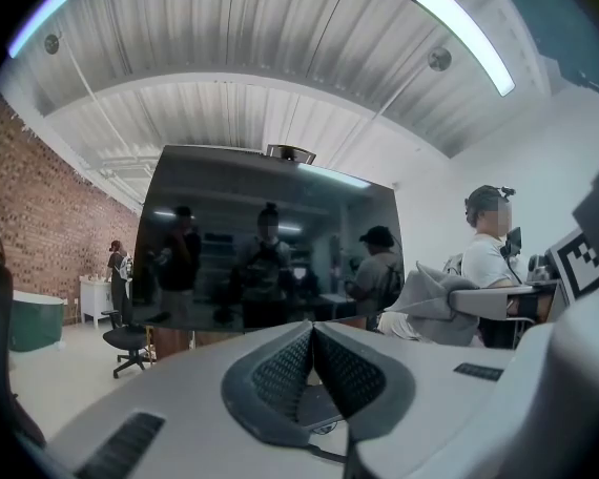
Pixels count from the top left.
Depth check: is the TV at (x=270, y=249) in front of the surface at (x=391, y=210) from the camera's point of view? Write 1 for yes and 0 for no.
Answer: 1
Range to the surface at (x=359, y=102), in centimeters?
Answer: 140.8 centimeters.
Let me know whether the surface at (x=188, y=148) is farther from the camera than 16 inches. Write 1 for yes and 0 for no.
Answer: 1
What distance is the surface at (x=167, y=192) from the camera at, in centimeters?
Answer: 53.9 centimeters.
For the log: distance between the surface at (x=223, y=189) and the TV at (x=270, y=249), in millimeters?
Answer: 319 millimeters.
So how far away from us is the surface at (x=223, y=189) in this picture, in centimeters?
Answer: 61.3 centimeters.
